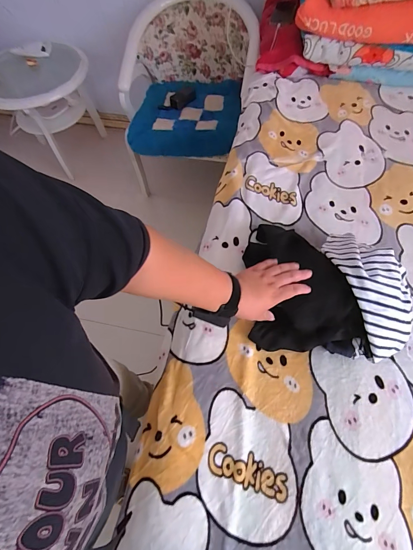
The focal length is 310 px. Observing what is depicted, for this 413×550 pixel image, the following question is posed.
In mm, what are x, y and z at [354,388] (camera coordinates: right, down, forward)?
(292, 225, 614)

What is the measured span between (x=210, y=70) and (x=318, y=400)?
1475 millimetres

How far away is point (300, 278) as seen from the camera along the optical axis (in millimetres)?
575

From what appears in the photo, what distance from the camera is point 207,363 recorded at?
651mm

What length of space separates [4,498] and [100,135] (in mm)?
2110

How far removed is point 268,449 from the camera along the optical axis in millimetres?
581

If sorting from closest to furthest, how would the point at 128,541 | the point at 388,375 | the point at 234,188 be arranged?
the point at 128,541 → the point at 388,375 → the point at 234,188

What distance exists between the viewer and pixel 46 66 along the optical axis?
1.56m

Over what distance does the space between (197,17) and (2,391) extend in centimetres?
162.1

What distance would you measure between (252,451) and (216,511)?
0.369 feet

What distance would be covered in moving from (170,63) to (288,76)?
0.62 m

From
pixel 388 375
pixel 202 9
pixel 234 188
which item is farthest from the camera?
pixel 202 9

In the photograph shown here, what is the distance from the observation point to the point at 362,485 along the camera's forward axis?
0.54 meters

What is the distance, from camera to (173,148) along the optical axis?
53.11 inches

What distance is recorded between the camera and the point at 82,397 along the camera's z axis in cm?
24.9

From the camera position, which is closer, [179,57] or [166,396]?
[166,396]

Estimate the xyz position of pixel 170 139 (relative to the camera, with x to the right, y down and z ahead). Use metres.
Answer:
(-0.159, -0.588, 1.356)

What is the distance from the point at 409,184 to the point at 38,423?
99.8 centimetres

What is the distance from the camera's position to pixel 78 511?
0.759 feet

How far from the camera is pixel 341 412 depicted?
59.7cm

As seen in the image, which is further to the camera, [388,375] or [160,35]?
[160,35]

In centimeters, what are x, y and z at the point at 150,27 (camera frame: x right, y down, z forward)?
(-23.3, -103.6, 130.4)

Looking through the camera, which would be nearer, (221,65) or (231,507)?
(231,507)
